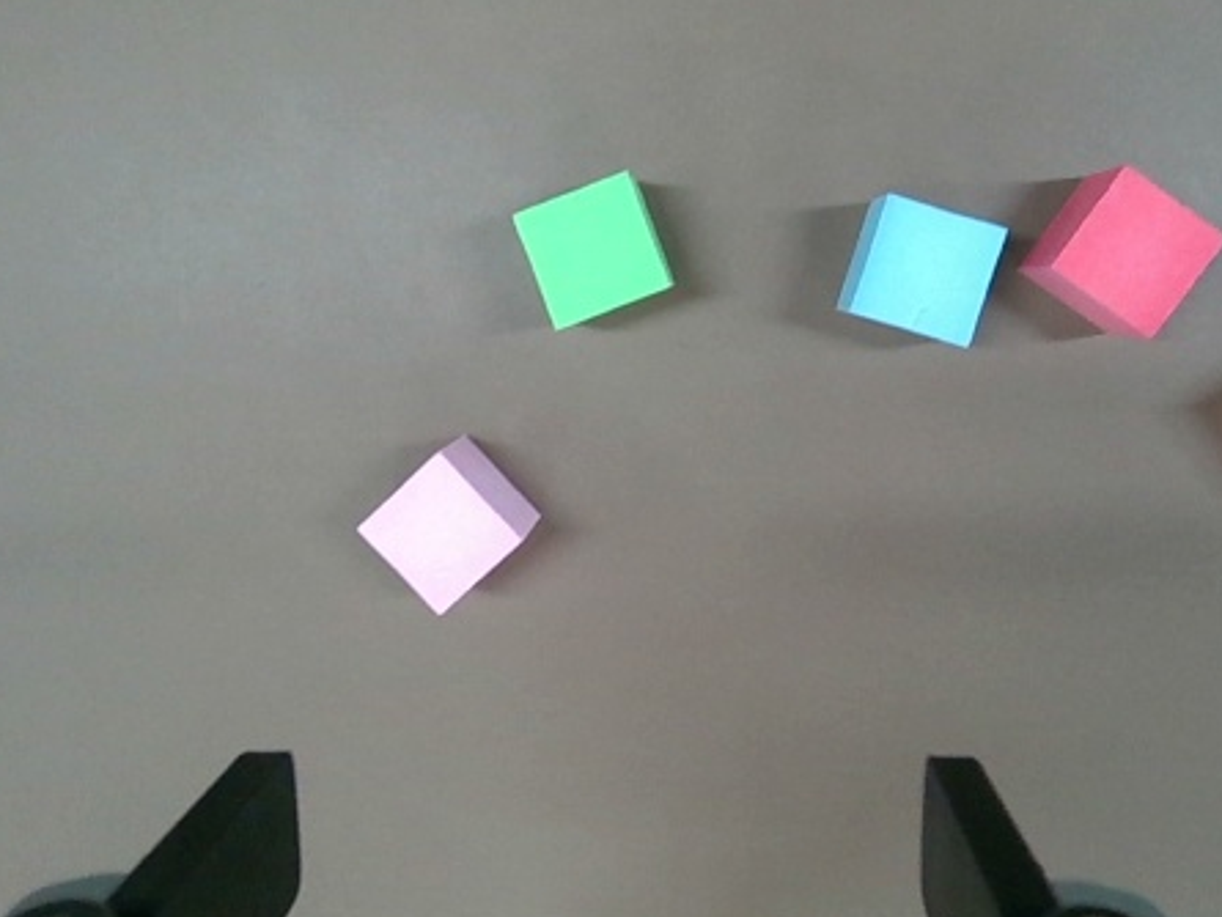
Is the green cube at x=591, y=240 narrow enough to fit between gripper fingers that open to 30 mm?
=> No.
Moving the pink cube at x=1121, y=253 horizontally to reach the green cube at x=591, y=240: right or left?
=> left
